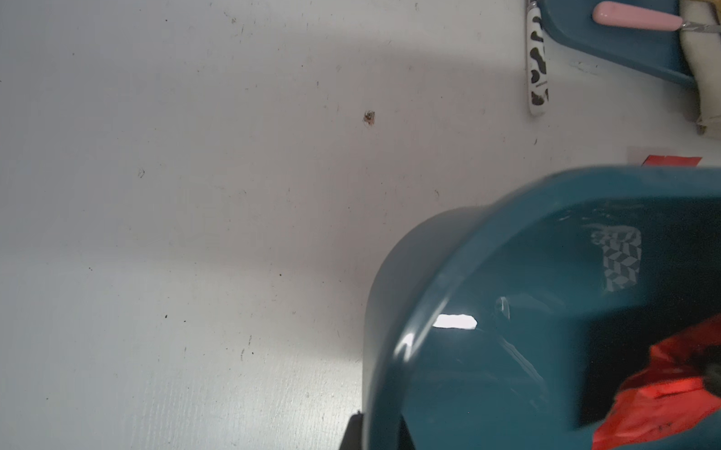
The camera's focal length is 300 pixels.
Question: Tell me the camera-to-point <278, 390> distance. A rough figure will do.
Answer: 211 mm

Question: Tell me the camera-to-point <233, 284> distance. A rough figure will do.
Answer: 209 mm

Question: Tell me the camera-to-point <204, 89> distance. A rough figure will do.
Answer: 214 mm

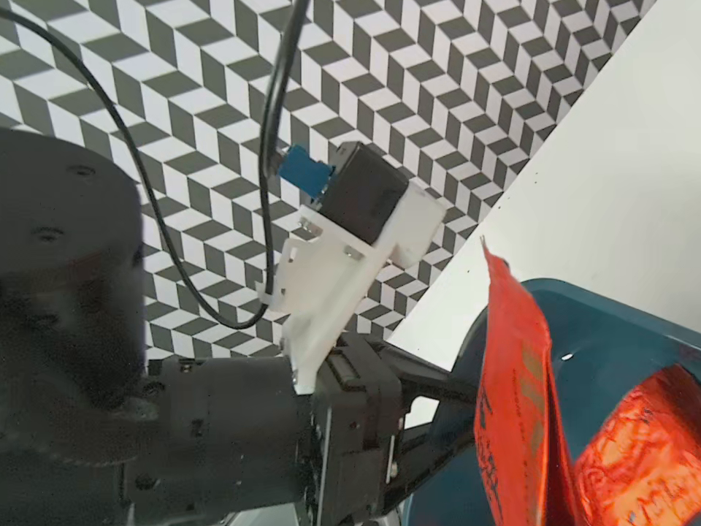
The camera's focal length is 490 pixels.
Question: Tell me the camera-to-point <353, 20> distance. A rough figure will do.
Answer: 450 mm

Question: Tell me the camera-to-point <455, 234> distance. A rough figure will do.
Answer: 559 mm

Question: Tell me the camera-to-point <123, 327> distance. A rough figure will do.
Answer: 161 mm

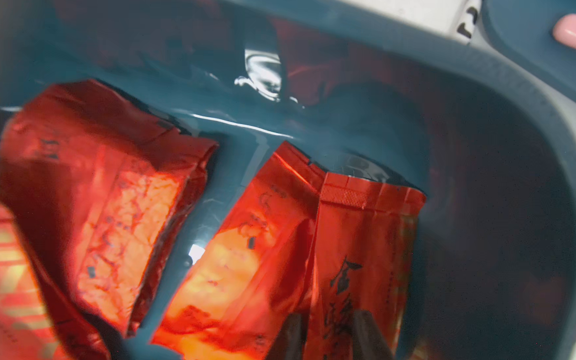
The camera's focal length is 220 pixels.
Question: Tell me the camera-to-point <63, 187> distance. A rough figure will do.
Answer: 97 mm

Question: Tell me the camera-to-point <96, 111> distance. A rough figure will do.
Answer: 108 mm

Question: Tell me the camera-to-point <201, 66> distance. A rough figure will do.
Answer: 92 mm

